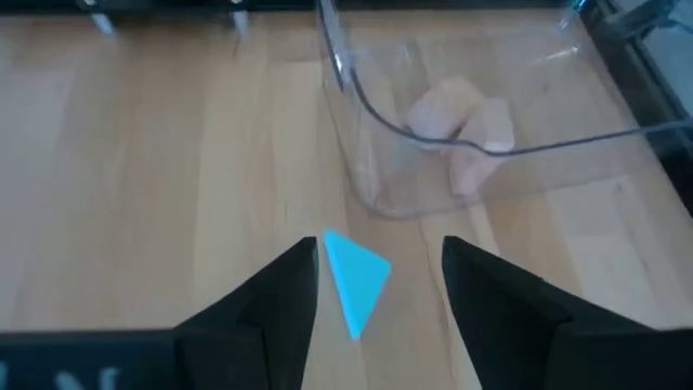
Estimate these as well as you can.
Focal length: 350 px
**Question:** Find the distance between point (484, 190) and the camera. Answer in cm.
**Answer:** 23.5 centimeters

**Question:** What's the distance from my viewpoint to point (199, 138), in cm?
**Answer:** 23.9 centimeters

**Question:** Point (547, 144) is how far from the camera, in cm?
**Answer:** 25.4 centimeters

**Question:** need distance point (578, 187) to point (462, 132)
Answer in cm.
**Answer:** 9.6 centimeters

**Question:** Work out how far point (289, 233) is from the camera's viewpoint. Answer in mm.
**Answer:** 215 millimeters

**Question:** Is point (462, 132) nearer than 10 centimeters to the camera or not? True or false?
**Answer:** False

